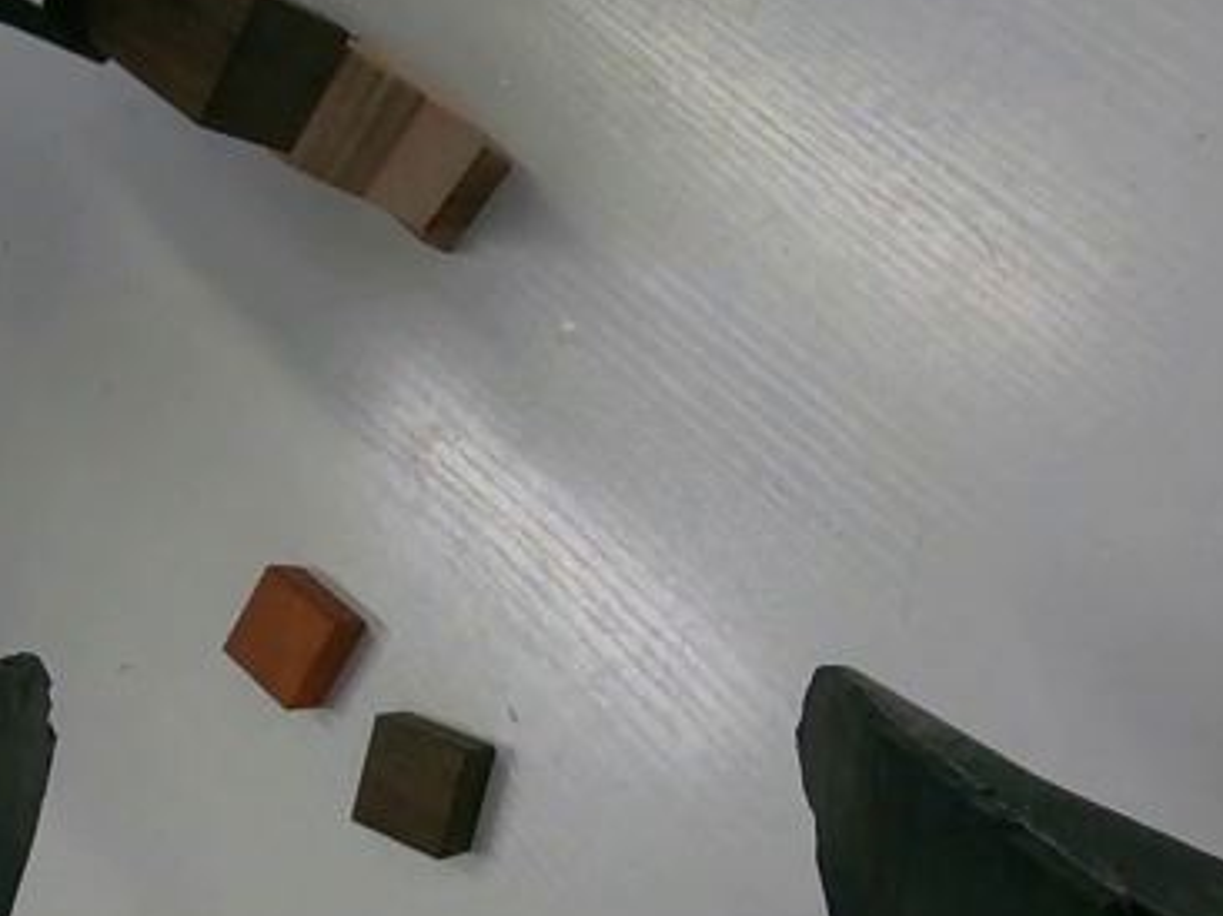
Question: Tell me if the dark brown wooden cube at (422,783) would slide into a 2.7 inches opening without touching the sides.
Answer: Yep

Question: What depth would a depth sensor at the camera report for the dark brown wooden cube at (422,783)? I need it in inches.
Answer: 13.2

